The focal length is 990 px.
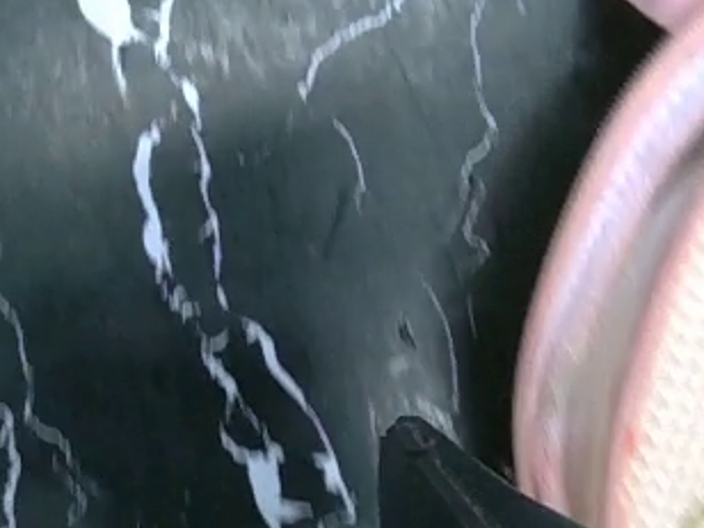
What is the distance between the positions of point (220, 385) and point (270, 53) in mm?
63

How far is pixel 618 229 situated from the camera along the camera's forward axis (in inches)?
6.20

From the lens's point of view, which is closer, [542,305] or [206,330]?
[542,305]

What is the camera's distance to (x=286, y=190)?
186 millimetres

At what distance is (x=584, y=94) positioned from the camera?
0.192m

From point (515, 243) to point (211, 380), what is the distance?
6.3 centimetres

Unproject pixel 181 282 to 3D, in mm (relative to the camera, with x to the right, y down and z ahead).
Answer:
(-33, 4, 185)

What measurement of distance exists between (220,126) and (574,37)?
0.220 ft

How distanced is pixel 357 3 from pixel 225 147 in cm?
3.5

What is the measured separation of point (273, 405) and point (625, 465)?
2.62 inches

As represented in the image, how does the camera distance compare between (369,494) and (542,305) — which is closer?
(542,305)

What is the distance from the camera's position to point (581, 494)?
160 millimetres

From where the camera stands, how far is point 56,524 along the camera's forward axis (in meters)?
0.187

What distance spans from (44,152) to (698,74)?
0.363 feet

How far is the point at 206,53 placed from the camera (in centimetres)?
18.1

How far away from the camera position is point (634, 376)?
15.3 centimetres

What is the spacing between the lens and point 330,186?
18.7 centimetres

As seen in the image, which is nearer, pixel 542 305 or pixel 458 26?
pixel 542 305

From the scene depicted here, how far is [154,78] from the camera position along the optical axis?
0.592 ft

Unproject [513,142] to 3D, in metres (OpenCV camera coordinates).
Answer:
(0.029, -0.022, 0.191)

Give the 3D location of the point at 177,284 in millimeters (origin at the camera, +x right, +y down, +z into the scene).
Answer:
(-33, 4, 185)
